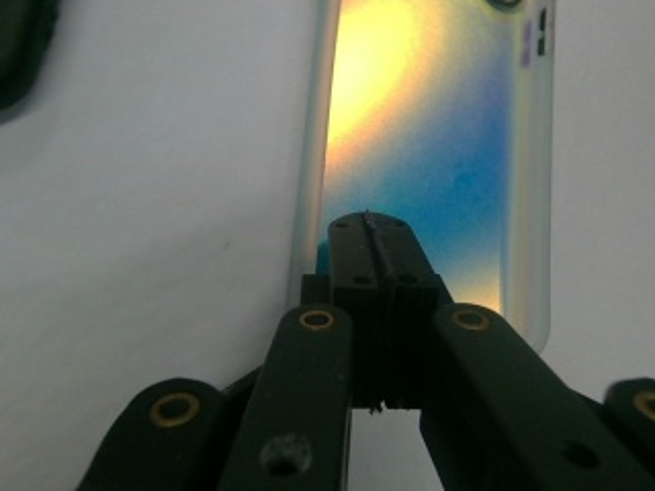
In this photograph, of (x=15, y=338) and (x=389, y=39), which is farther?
(x=389, y=39)

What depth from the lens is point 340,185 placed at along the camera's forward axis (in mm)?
105

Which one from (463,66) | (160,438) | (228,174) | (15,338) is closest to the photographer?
(160,438)

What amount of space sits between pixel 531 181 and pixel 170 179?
103mm

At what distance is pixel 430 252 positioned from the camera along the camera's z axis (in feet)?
0.372

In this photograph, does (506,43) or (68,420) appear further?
(506,43)

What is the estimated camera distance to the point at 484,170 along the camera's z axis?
126mm

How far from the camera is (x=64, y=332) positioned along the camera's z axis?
9.0 cm

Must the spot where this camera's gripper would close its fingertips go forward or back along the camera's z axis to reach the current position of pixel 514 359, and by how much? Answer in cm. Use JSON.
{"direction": "back", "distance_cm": 4.7}

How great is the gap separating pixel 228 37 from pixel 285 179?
0.039m

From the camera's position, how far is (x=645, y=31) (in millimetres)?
178

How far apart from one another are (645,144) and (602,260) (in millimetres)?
54

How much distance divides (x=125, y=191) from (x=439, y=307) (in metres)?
0.071

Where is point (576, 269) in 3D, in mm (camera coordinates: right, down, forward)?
(81, 8, 145)

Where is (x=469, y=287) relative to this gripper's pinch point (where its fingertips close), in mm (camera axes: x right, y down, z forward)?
(29, 9, 5)

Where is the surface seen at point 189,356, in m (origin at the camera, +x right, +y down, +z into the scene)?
(-0.031, 0.025, 0.098)

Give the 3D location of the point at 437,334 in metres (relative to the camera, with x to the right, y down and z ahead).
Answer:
(0.018, 0.014, 0.072)

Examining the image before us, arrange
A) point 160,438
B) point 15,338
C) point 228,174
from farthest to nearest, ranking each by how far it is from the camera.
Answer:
point 228,174 > point 15,338 > point 160,438

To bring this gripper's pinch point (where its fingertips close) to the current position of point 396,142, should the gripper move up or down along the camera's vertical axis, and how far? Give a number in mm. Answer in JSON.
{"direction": "up", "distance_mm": 28}

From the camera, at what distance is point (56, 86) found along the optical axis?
96 millimetres

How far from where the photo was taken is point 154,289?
0.098 meters

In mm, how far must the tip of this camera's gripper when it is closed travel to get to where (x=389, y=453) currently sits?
51

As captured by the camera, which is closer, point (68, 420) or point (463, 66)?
point (68, 420)

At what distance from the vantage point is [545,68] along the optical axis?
0.151m

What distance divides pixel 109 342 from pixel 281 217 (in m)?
0.048

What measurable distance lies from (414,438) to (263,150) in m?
0.084

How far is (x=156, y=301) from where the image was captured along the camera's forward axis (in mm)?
97
